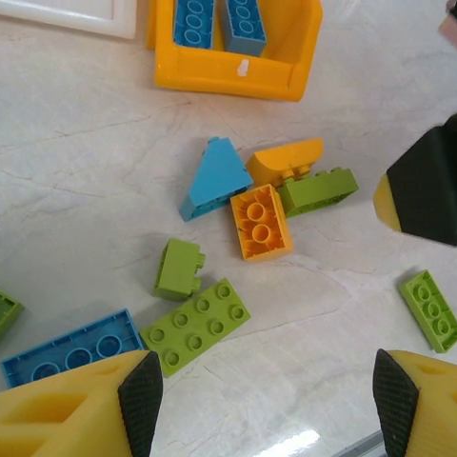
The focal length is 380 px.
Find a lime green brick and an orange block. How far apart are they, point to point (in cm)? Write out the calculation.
Lime green brick: pixel (188, 330), depth ≈ 22.5 cm
Orange block: pixel (265, 238), depth ≈ 26.3 cm
Gap in the image plane ≈ 7.2 cm
Depth gap = 26.3 - 22.5 = 3.8 cm
Straight-line distance = sqrt(gap in the image plane^2 + depth gap^2) = sqrt(7.2^2 + 3.8^2) = 8.1 cm
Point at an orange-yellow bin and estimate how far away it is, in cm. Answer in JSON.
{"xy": [275, 75], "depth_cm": 29.2}
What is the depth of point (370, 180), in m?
0.351
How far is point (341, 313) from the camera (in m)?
0.292
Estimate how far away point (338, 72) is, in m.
0.383
